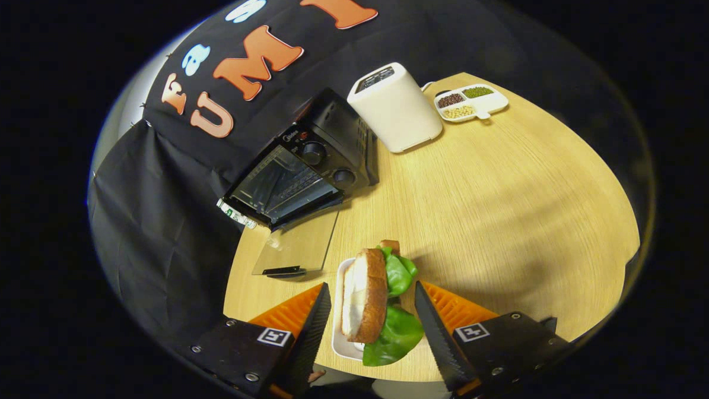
Input: Where along the depth axis is the spot at pixel (297,120), counting from the camera?
a: 12.9 cm
b: 24.8 cm
Output: b
Input: Please report the distance between the lens and the spot at pixel (453,256).
a: 70.2 cm
b: 36.9 cm
c: 19.4 cm
Output: c
Input: Depth estimate for the spot at pixel (282,265), please.
a: 40.1 cm
b: 22.2 cm
Output: a
Input: Work out how far the spot at pixel (268,208) is from the camera's viewpoint.
a: 79.3 cm
b: 47.3 cm
Output: b
Input: Could you estimate how far the spot at pixel (413,227) is from the camera?
a: 51.7 cm
b: 105.0 cm
c: 25.4 cm
Output: c
Input: Depth of the spot at pixel (517,264) from the viewer?
a: 7.8 cm
b: 13.7 cm
c: 24.3 cm
Output: b
